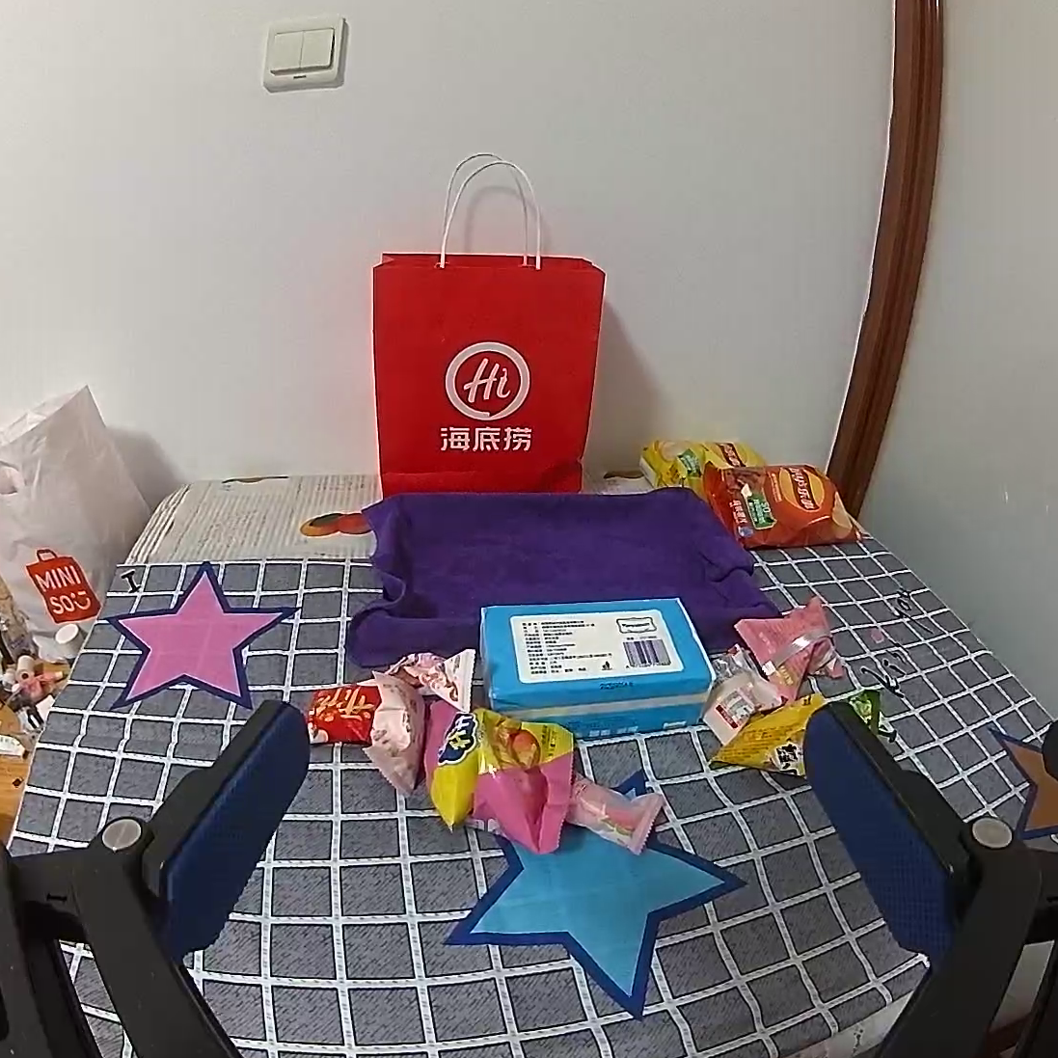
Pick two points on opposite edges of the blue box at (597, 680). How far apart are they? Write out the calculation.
Physical size: about 9.9 cm
Opposite edges: (594, 603), (600, 736)
Size in the image = sqrt((600 - 594)^2 + (736 - 603)^2) = 133 px
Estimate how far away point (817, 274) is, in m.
0.726
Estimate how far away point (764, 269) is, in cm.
70.8
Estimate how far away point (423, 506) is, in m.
0.607
